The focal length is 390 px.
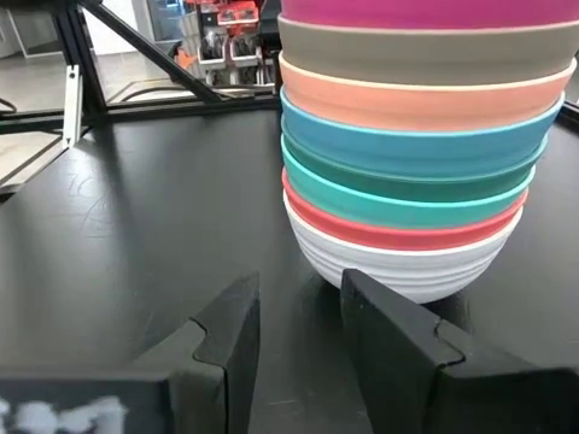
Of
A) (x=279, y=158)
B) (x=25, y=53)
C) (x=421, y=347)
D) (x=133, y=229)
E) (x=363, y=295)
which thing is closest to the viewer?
(x=421, y=347)

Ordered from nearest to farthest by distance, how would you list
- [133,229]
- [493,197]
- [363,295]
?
1. [363,295]
2. [493,197]
3. [133,229]

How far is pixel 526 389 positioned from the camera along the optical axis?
42 millimetres

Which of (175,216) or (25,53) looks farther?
(25,53)

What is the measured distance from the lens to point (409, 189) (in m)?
0.186

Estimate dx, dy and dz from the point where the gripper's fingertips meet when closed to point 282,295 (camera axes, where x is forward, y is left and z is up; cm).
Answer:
(19.4, 0.8, -4.2)

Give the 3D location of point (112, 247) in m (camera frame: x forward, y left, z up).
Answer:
(0.371, 0.175, -0.030)

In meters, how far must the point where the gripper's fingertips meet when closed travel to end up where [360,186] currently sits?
0.097

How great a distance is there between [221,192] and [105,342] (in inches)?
9.03

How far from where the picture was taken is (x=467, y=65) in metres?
0.154

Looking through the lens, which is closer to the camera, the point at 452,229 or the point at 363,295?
the point at 363,295

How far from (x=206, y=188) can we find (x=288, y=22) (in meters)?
0.310

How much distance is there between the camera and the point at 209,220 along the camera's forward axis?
1.330 feet

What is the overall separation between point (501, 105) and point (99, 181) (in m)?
0.483

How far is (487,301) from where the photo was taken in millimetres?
288

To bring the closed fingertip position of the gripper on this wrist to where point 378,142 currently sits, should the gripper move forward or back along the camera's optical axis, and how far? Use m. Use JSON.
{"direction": "forward", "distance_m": 0.065}

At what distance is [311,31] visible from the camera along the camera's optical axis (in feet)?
0.559

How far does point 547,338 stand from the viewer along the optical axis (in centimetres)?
25.8

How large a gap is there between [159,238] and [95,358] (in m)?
0.145

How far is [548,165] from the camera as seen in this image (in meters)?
0.465

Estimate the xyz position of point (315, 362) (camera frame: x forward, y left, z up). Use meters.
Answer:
(0.249, -0.016, -0.093)

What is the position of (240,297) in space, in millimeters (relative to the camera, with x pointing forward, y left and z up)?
(84, 11, -18)

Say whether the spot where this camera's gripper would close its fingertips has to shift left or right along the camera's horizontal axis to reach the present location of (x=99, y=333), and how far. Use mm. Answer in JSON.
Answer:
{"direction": "left", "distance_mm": 144}

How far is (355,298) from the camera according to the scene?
9.2cm

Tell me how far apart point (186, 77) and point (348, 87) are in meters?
0.622

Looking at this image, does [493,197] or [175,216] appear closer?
[493,197]

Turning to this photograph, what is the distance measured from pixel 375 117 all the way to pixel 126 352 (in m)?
0.223
